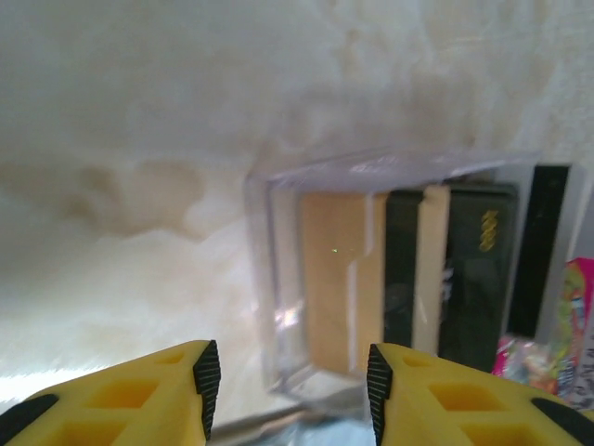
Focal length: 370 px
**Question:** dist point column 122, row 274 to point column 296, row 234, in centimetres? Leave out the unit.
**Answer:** 7.5

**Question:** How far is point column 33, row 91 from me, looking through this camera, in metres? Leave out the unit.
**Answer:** 0.094

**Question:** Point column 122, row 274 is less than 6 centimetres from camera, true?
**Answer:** no

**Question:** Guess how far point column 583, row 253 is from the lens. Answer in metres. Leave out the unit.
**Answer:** 0.558

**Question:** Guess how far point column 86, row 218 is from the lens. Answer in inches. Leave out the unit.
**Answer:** 4.3

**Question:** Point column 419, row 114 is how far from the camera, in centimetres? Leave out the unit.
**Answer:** 20.4

